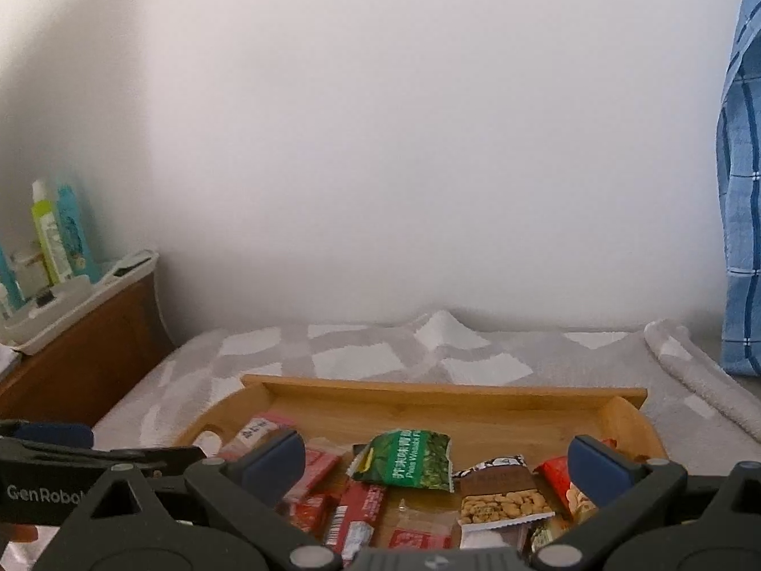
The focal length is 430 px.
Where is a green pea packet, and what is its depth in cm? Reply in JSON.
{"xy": [409, 459], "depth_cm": 27.5}
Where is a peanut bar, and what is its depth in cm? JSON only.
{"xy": [503, 497], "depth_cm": 24.3}
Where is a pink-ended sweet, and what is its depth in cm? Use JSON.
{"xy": [255, 431], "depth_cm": 30.8}
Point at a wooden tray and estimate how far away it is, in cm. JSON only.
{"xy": [443, 391], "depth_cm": 35.1}
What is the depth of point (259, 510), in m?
0.069
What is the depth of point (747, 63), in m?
0.273
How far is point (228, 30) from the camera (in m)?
0.402
